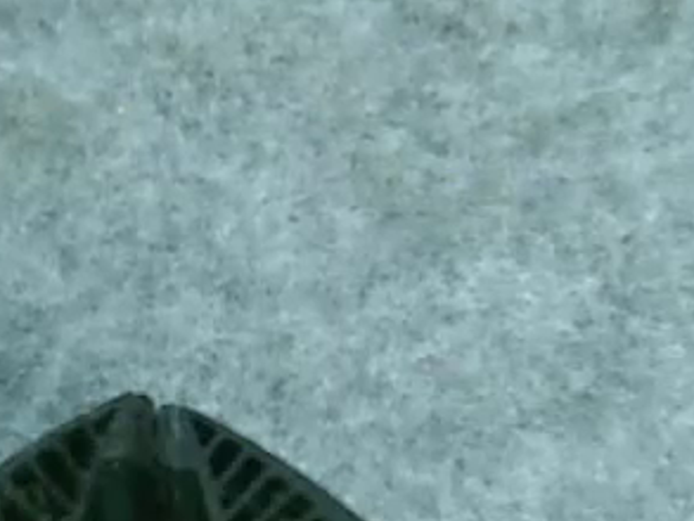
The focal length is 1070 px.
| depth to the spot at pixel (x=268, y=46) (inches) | 5.8 |
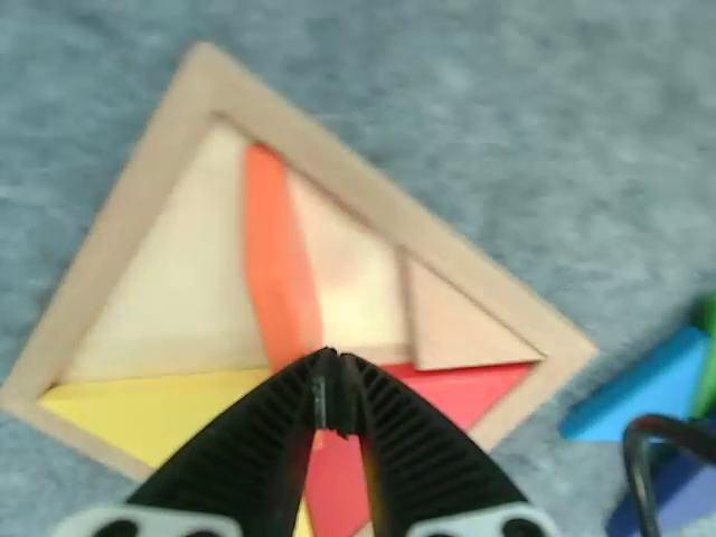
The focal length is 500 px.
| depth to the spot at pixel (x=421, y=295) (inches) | 5.1 |
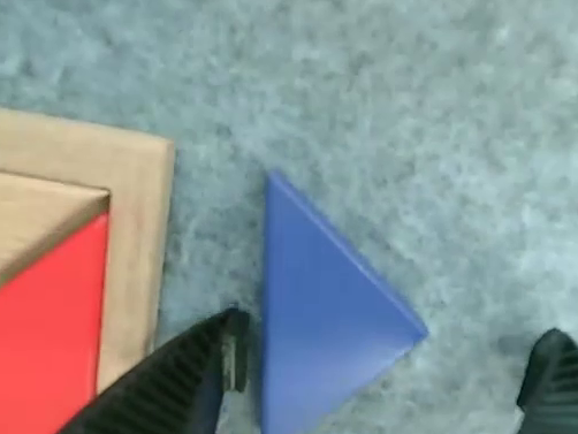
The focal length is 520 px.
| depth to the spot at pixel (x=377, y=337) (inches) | 4.2 |
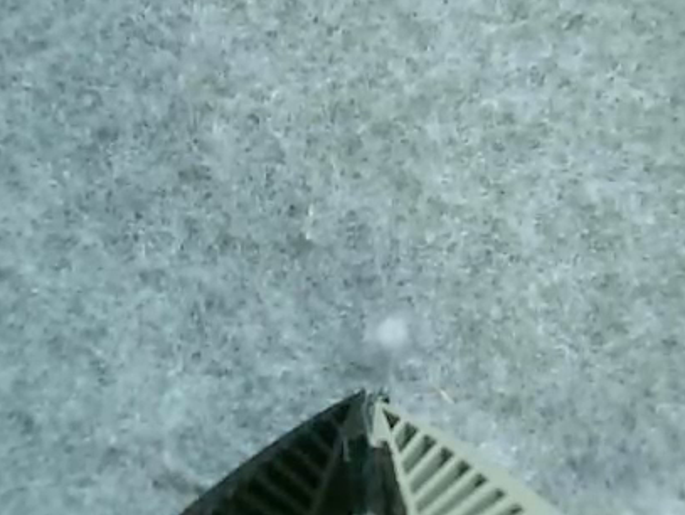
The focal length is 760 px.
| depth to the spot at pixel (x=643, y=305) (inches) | 5.2 |
